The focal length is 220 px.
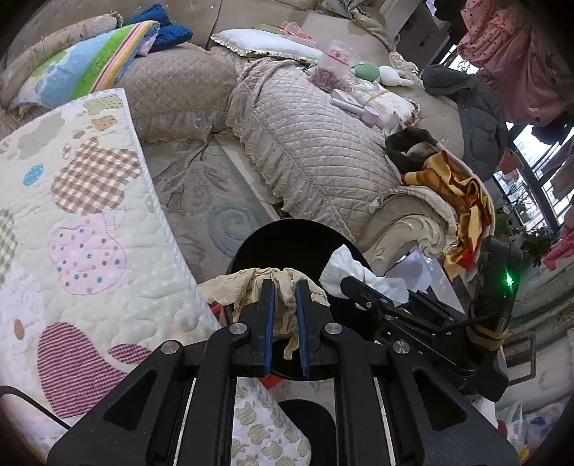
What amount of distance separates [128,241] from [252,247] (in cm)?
13.7

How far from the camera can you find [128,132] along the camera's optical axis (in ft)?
0.793

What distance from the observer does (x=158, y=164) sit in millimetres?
815

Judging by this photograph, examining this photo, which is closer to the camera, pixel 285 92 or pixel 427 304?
pixel 427 304

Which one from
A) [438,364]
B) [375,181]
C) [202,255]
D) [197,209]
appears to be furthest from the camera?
[197,209]

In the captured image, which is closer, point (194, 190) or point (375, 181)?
point (375, 181)

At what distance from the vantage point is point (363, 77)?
88.2 cm

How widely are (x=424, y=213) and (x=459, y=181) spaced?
0.506ft

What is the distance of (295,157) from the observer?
73.9 cm

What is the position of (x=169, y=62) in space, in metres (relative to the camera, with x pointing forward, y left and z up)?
(0.619, 0.477, 0.715)

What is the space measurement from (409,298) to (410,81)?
125.9 cm

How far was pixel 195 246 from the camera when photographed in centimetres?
72.0

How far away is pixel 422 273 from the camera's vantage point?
0.810 m

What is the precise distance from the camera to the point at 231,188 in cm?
90.9

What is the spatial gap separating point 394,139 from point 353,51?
1.696 ft

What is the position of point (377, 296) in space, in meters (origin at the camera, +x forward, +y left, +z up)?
(0.168, -0.078, -0.052)

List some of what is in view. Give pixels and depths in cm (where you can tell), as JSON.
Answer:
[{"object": "white tissue", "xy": [353, 272], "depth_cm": 20.3}, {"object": "round black trash bin", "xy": [287, 240], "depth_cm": 29.0}, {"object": "patchwork quilt", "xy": [90, 215]}, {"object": "crumpled beige tissue", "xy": [251, 283], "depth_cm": 14.4}, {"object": "patterned rug", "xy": [201, 201], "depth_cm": 81.9}]

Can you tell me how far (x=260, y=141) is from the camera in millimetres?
878
